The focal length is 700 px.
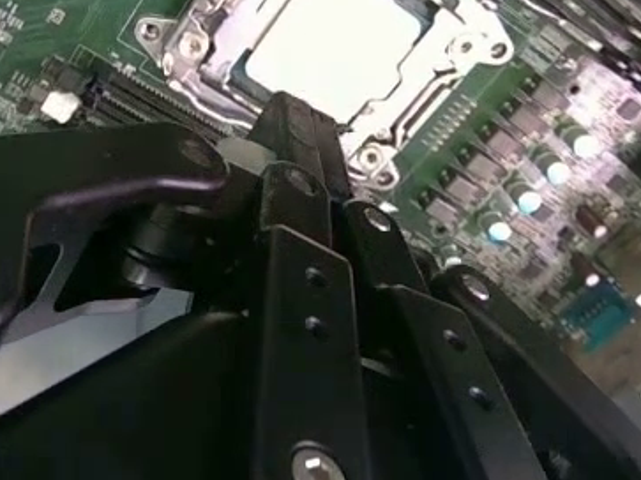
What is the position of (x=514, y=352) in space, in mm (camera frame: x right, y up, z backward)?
(29, -16, -110)

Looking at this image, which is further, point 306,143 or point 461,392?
point 306,143

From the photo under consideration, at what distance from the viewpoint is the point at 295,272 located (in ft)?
0.304

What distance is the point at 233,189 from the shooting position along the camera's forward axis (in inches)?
4.60

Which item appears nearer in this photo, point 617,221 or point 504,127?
point 504,127

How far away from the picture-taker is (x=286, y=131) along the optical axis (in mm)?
142

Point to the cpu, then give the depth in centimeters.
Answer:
(341, 29), 20.6 centimeters

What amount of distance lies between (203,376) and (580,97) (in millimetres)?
202

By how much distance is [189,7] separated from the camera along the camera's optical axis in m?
0.199

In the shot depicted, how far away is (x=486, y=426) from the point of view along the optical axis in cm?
8.3

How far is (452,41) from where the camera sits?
8.51 inches

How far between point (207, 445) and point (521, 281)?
23.3 cm

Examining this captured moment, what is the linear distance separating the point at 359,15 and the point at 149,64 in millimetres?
67

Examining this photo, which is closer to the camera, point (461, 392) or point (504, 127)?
point (461, 392)

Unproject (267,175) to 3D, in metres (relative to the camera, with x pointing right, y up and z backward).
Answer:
(-0.009, 0.011, -0.120)

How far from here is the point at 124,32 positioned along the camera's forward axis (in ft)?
0.671

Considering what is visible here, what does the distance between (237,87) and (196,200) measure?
117 mm

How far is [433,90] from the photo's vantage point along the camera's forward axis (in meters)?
0.226
